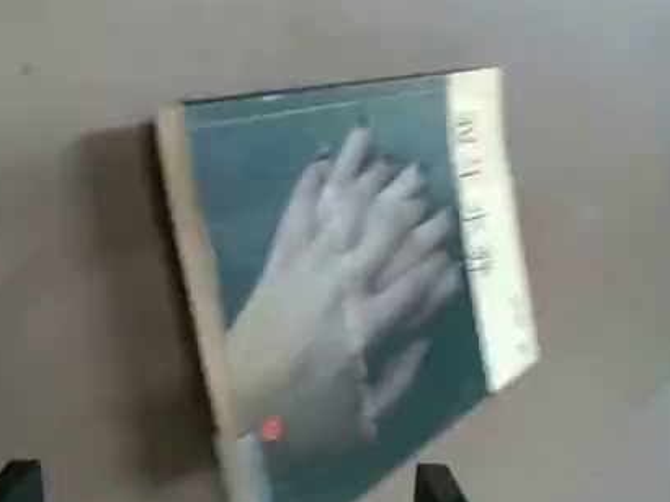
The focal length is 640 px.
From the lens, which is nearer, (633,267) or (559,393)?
(559,393)

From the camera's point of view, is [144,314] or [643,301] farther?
[643,301]

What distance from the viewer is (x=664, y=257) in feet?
1.849

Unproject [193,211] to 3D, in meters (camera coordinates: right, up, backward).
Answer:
(-0.045, 0.012, -0.198)

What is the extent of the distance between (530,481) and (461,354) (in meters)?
0.158

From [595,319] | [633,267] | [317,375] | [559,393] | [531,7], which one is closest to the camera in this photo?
[317,375]

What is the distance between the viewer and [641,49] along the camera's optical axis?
510mm

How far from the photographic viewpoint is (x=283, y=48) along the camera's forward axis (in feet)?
0.863

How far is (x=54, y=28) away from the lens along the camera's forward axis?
19.5 cm

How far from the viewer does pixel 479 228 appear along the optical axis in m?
0.336

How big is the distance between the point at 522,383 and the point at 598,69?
0.225 m

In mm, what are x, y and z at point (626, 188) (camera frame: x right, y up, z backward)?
(218, 46, -502)

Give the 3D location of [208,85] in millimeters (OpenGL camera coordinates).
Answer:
(-48, 62, -238)

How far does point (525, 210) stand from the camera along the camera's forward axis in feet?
1.321

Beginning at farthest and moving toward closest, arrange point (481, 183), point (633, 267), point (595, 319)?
point (633, 267) → point (595, 319) → point (481, 183)

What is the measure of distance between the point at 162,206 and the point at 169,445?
9.0cm

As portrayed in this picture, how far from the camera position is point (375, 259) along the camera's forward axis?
10.63 inches

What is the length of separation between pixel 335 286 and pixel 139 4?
0.125 metres

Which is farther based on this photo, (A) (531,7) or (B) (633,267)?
(B) (633,267)

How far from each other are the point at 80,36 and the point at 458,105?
0.608 ft

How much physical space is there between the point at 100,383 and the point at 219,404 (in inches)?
1.66

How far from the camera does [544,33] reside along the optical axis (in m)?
0.409

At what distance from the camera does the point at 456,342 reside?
31.6 cm
